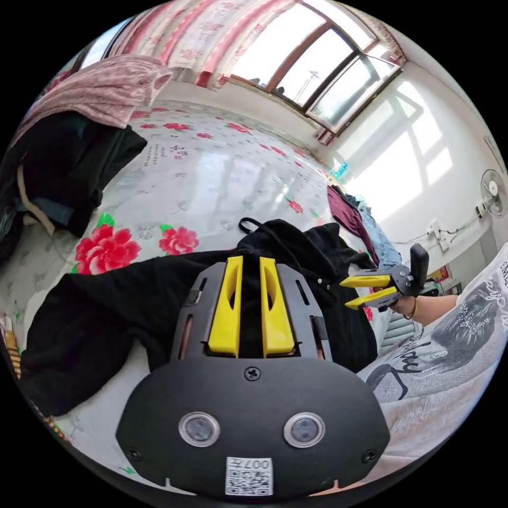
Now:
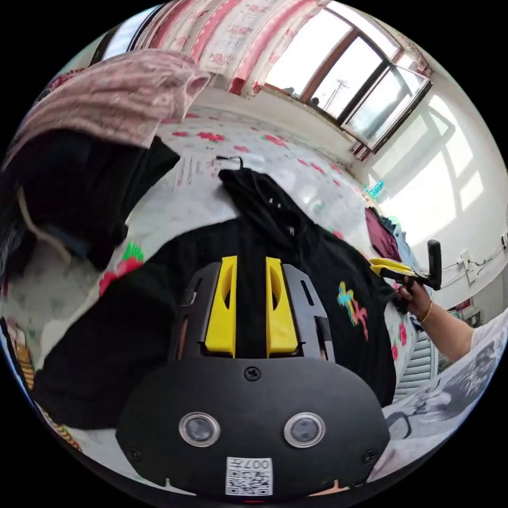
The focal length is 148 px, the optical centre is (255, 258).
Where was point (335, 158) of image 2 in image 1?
[300, 144]
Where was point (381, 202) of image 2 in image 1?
[345, 183]
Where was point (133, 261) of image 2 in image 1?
[105, 227]
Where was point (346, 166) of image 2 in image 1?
[311, 151]
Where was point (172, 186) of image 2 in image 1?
[139, 167]
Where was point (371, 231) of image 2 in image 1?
[333, 205]
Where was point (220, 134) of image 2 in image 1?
[185, 124]
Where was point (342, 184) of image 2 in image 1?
[303, 165]
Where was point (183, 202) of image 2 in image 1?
[150, 179]
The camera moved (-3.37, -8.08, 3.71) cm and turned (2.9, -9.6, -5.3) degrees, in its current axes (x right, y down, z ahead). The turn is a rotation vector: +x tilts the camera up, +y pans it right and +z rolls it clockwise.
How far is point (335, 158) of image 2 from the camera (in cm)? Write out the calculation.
Same point in image 1: (300, 144)
Lens distortion: too large to triangulate
Depth: about 146.3 cm
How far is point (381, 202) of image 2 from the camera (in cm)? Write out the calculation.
Same point in image 1: (345, 183)
Lens distortion: too large to triangulate
Depth: about 124.7 cm
